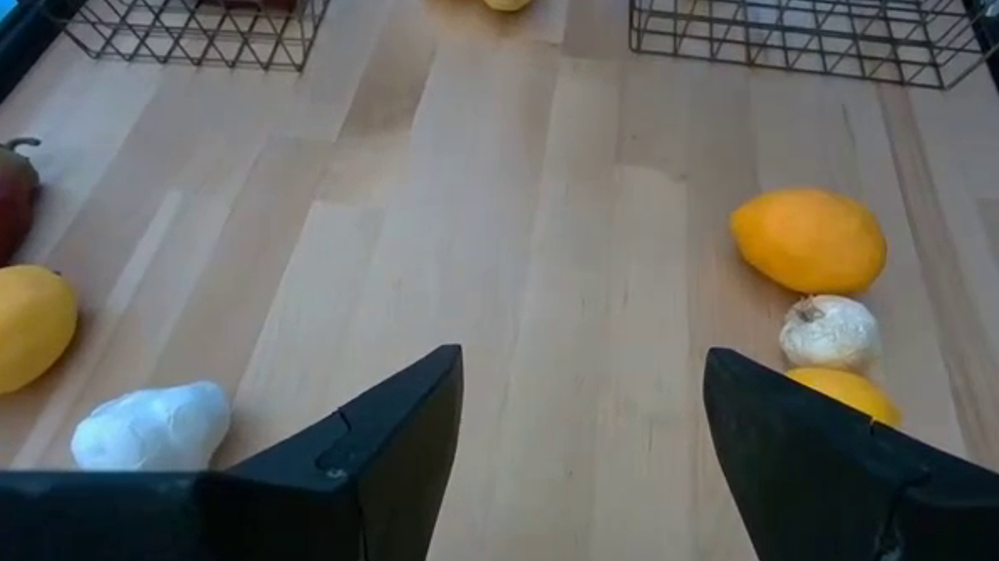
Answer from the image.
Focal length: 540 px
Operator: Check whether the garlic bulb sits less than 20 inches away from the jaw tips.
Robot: Yes.
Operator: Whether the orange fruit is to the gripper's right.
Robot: Yes.
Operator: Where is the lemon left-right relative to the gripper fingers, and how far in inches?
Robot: 9.9 inches left.
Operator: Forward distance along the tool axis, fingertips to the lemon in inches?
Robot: About 5.3 inches.
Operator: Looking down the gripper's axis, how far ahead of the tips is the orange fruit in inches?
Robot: About 6.8 inches.
